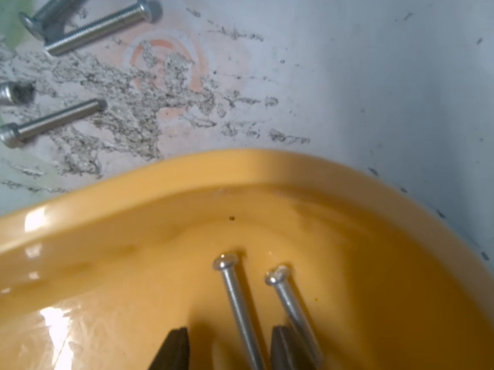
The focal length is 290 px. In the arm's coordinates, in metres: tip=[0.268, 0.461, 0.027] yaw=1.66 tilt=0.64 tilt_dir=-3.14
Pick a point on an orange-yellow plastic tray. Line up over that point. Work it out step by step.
Orange-yellow plastic tray: at (47, 298)
Where the gripper would land: (222, 329)
Gap right in the picture ≈ -0.063 m
Gap up in the picture ≈ 0.010 m
Picture right, in the arm's axes = (cos(yaw), sin(yaw)) = (cos(1.66), sin(1.66)) = (-0.089, 0.996)
Picture up, in the arm's axes = (-sin(yaw), cos(yaw)) = (-0.996, -0.089)
Move = gap right × picture right + gap up × picture up = -0.063 × (-0.089, 0.996) + 0.010 × (-0.996, -0.089) = (-0.004, -0.064) m
Goal = tip + move = (0.268, 0.461) + (-0.004, -0.064) = (0.264, 0.397) m
Length of the move = √((-0.004)² + (-0.064)²) = 0.064 m
Lined up before moving (within 0.02 m)? 0.064 ≥ 0.02, so no
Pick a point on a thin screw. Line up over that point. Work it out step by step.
Thin screw: at (225, 262)
Where the gripper would land: (222, 329)
Gap right in the picture ≈ 0.001 m
Gap up in the picture ≈ 0.022 m
Picture right, in the arm's axes = (cos(yaw), sin(yaw)) = (cos(1.66), sin(1.66)) = (-0.089, 0.996)
Picture up, in the arm's axes = (-sin(yaw), cos(yaw)) = (-0.996, -0.089)
Move = gap right × picture right + gap up × picture up = 0.001 × (-0.089, 0.996) + 0.022 × (-0.996, -0.089) = (-0.022, -0.001) m
Goal = tip + move = (0.268, 0.461) + (-0.022, -0.001) = (0.246, 0.460) m
Length of the move = √((-0.022)² + (-0.001)²) = 0.022 m
Lined up before moving (within 0.02 m)? 0.022 ≥ 0.02, so no
